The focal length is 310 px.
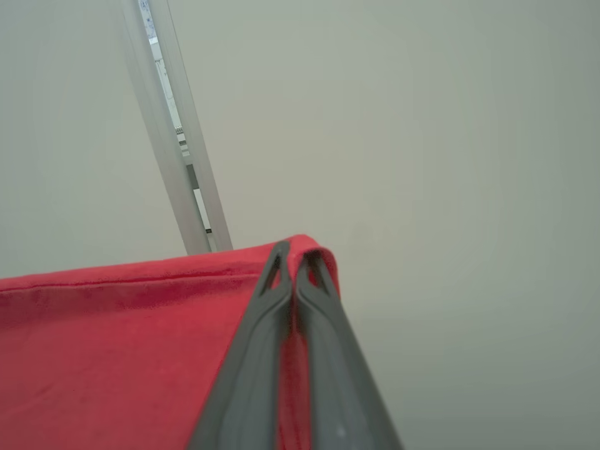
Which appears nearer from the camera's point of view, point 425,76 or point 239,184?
point 425,76

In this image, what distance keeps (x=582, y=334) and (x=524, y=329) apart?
3.65 inches

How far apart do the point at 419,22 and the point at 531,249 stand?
357mm

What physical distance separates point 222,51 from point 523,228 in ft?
1.639

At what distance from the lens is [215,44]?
421mm

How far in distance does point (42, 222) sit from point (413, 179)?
63.4 centimetres

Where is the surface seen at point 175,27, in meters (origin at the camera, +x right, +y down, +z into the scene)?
(-0.176, -0.279, 0.418)

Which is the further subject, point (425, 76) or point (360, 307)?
point (360, 307)

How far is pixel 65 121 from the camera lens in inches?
18.43

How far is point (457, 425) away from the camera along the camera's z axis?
566mm

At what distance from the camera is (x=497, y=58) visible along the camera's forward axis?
399mm

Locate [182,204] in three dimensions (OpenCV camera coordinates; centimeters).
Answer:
(-19.3, -3.4, 49.5)

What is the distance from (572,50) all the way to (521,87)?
0.236ft

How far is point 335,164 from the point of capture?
0.454 m

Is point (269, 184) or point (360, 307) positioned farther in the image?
point (360, 307)

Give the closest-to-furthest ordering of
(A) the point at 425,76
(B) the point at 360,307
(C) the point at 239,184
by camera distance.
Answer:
(A) the point at 425,76, (C) the point at 239,184, (B) the point at 360,307

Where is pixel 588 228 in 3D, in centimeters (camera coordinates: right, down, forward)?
(41.4, 0.5, 45.2)

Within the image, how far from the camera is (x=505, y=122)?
42.0 centimetres

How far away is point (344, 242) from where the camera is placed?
0.486m

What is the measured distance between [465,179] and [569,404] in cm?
45.1

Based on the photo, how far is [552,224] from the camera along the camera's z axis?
454 millimetres

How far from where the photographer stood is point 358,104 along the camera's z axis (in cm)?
42.9

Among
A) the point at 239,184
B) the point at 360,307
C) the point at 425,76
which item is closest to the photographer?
the point at 425,76
